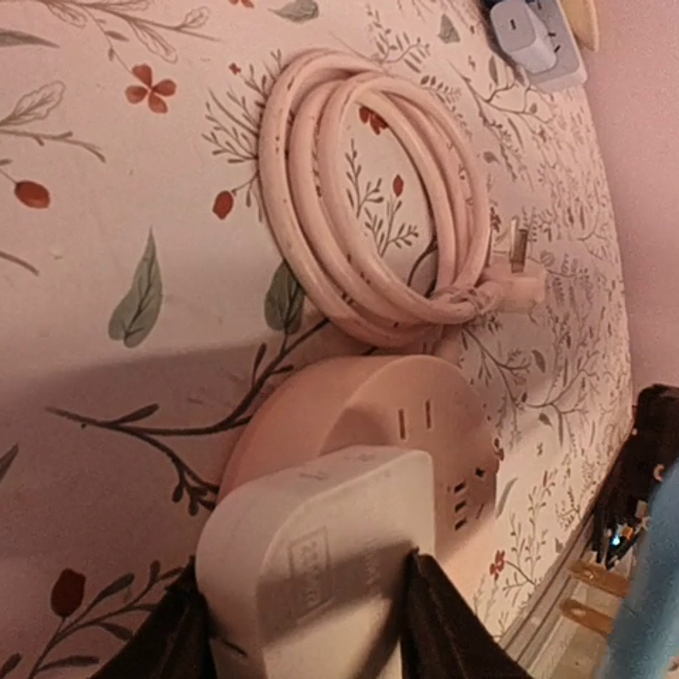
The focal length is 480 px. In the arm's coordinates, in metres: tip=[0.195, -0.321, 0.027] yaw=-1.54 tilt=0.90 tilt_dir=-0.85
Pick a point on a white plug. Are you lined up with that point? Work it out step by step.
White plug: at (522, 36)
Where the gripper would land if lowered straight down: (311, 577)
Error right in the image ≈ 0.202 m
Error up in the image ≈ 0.259 m
Image right, in the arm's axes = (cos(yaw), sin(yaw)) = (cos(-1.54), sin(-1.54)) = (0.031, -1.000)
Image up, in the arm's axes = (-sin(yaw), cos(yaw)) = (1.000, 0.031)
Move = error right · image right + error up · image up = 0.202 · (0.031, -1.000) + 0.259 · (1.000, 0.031) = (0.265, -0.194) m
New position = tip + move = (0.195, -0.321) + (0.265, -0.194) = (0.460, -0.515) m
Distance to move = √(0.265² + (-0.194)²) = 0.328 m
Lined up (within 0.02 m)? 0.328 ≥ 0.02, so no
